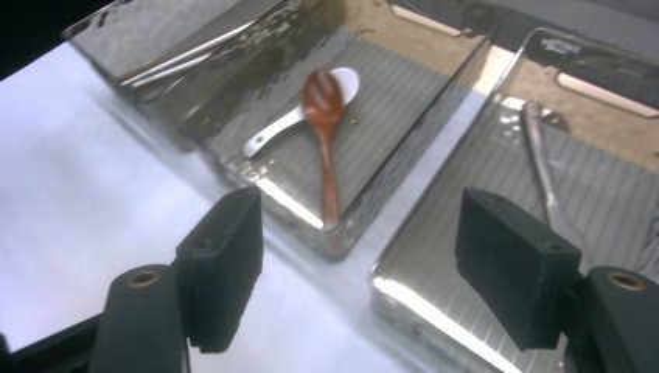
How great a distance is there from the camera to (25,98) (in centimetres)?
40.0

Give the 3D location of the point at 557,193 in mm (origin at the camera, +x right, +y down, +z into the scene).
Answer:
(195, 5, 286)

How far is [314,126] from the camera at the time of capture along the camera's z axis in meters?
0.31

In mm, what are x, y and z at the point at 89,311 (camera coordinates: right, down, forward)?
(-195, 101, 273)

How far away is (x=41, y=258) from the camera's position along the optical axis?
0.30 meters

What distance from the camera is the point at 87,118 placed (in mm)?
376

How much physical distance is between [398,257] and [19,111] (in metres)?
0.46

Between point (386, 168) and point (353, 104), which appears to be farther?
point (353, 104)

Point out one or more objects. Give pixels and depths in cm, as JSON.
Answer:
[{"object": "white spoon", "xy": [291, 123], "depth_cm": 32.7}, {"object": "brown wooden spoon", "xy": [325, 131], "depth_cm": 31.0}, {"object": "metal utensil", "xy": [538, 160], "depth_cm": 30.0}]

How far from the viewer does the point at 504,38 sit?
33.0 centimetres

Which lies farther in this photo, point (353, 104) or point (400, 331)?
point (353, 104)

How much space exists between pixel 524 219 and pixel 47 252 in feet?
1.24

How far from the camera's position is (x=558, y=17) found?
0.39 meters

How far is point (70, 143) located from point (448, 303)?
407 mm

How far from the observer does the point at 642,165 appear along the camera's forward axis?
0.29 m

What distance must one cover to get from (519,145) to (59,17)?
595 millimetres

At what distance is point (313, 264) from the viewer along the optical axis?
0.903ft

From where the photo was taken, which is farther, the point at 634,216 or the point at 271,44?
the point at 271,44
